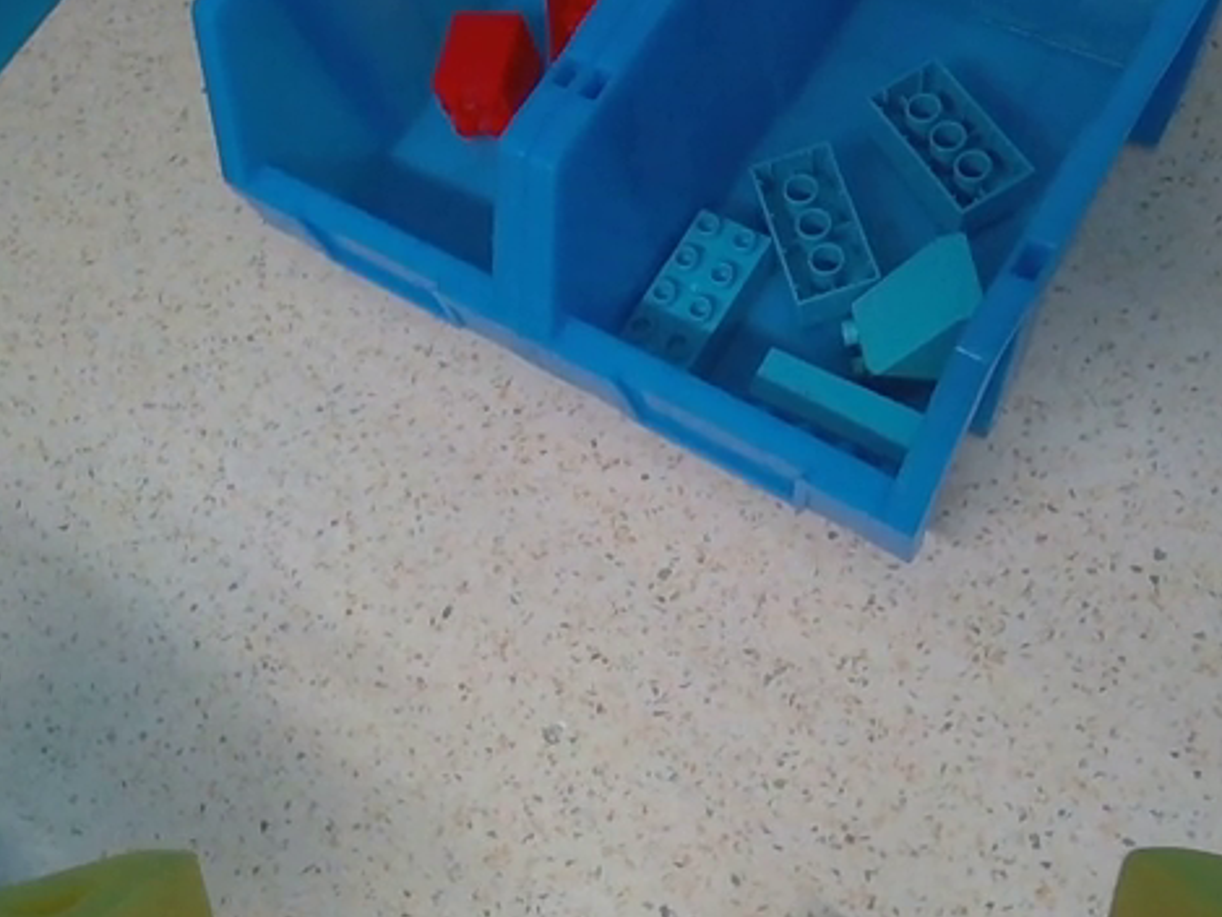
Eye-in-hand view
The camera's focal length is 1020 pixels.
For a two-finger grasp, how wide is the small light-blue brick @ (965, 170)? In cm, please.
Width-wise, the small light-blue brick @ (965, 170) comes in at 3.7 centimetres.
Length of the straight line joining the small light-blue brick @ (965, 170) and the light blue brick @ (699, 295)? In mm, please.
Going straight from the small light-blue brick @ (965, 170) to the light blue brick @ (699, 295) covers 111 millimetres.
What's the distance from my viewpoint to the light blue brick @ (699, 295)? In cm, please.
The distance from the camera to the light blue brick @ (699, 295) is 38.4 centimetres.
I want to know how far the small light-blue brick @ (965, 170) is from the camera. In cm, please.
Relative to the camera, the small light-blue brick @ (965, 170) sits at a depth of 38.4 centimetres.
